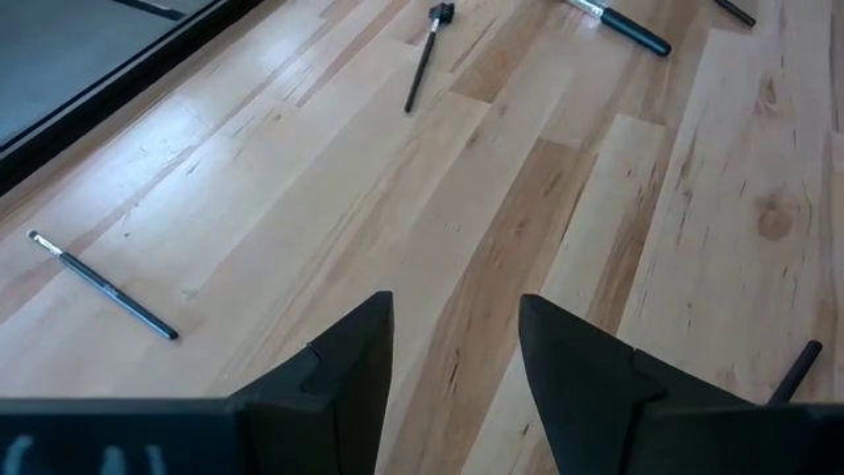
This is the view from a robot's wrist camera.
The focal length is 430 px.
Left or right: which way does the handle at pixel [613, 19] travel to reach the silver ferrule at pixel [36, 236] in this shot?
=> left
Considering only down and up in the image, which one backs the gripper off from the handle at pixel [613, 19]?
=> down
For moving the silver ferrule at pixel [36, 236] to the handle at pixel [613, 19], state the direction in the image: up or down.
=> up
